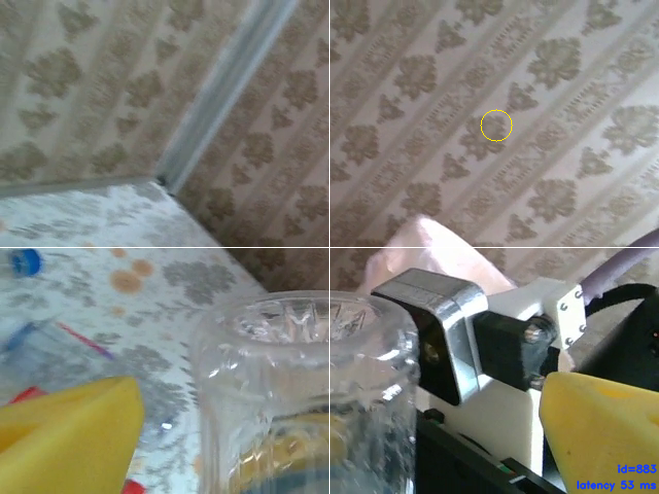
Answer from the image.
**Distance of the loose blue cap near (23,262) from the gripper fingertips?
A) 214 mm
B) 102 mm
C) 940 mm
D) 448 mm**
D

